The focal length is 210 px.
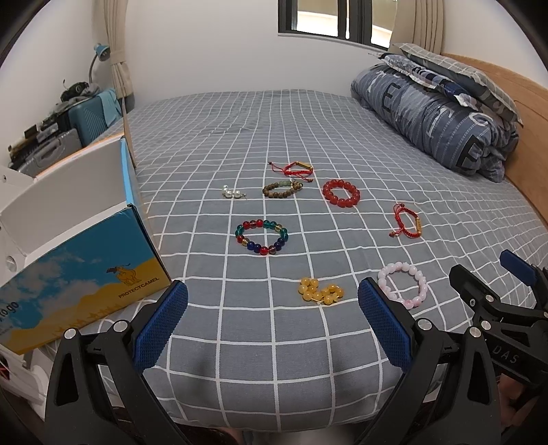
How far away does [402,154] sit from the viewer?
22.32 inches

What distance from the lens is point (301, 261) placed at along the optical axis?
0.805ft

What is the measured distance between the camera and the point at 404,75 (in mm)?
654

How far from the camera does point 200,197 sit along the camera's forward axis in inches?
13.31

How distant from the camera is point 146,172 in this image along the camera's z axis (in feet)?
1.383

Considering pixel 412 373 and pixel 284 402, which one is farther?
pixel 284 402

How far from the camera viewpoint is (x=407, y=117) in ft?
2.108

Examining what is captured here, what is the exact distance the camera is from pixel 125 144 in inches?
9.81

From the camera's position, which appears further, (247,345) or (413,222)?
(413,222)

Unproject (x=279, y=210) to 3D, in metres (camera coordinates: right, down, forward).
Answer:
(0.010, -0.021, 0.314)

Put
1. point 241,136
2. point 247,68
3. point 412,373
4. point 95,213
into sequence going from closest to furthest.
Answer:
point 412,373 → point 95,213 → point 241,136 → point 247,68

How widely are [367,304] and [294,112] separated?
3.105 feet

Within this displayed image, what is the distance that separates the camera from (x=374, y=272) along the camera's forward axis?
0.231m

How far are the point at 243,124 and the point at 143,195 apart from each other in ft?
1.669

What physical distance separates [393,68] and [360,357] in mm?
1152

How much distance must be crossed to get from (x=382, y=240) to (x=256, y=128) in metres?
0.590

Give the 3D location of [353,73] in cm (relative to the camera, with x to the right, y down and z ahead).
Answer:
(49.3, -93.1, 97.2)
